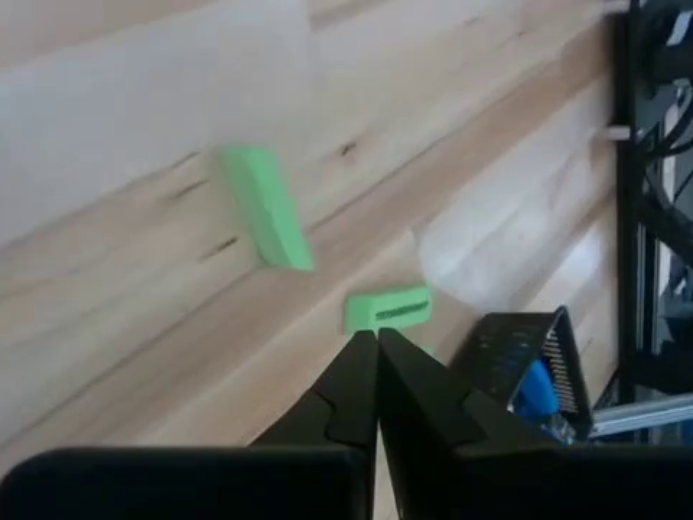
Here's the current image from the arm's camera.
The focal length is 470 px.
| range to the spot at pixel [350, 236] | 233 millimeters |
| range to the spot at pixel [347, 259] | 235 millimeters |
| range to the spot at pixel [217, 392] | 196 millimeters |
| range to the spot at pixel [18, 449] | 148 millimeters |
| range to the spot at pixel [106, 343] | 161 millimeters |
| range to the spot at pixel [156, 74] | 158 millimeters |
